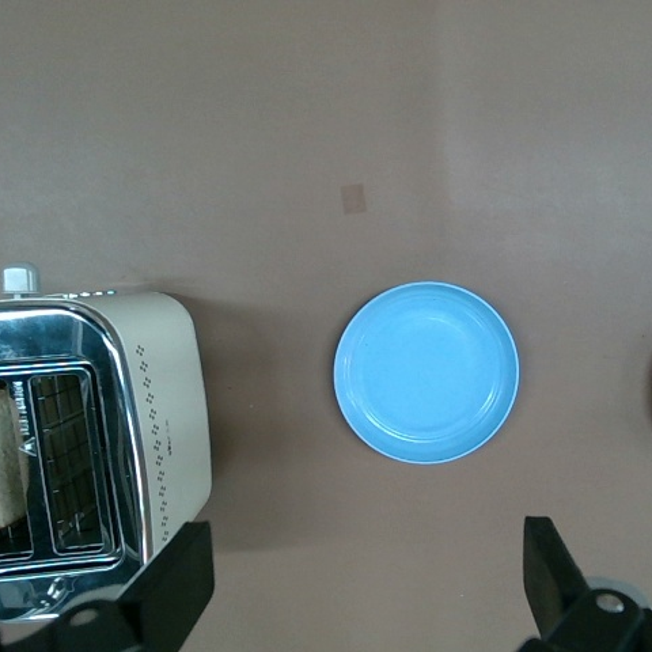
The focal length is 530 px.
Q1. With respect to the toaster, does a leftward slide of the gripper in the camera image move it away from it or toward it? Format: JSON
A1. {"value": "toward it"}

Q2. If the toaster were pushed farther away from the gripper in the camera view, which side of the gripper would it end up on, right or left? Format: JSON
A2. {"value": "left"}

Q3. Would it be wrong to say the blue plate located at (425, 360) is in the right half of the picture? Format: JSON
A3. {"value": "no"}

